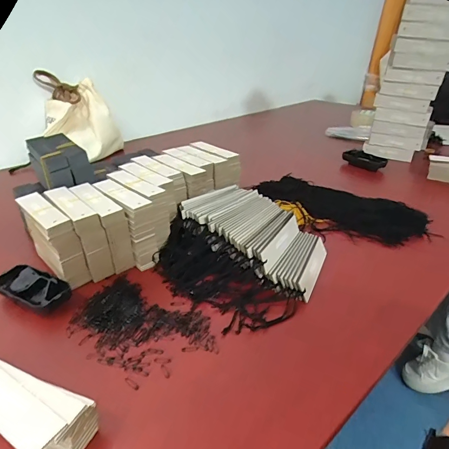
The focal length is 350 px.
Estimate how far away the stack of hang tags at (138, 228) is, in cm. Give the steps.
Endpoints: (108, 179), (154, 265)
True size ≈ 15.4 cm
Size in pixels = sqrt((154 - 108)^2 + (265 - 179)^2) = 98 px
Distance from the camera = focal length * true size / size in pixels = 350 * 15.4 / 98 = 55.0 cm
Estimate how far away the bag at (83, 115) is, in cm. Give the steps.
Endpoints: (47, 71), (92, 162)
True size ≈ 28.1 cm
Size in pixels = sqrt((92 - 47)^2 + (162 - 71)^2) = 102 px
Distance from the camera = focal length * true size / size in pixels = 350 * 28.1 / 102 = 96.4 cm
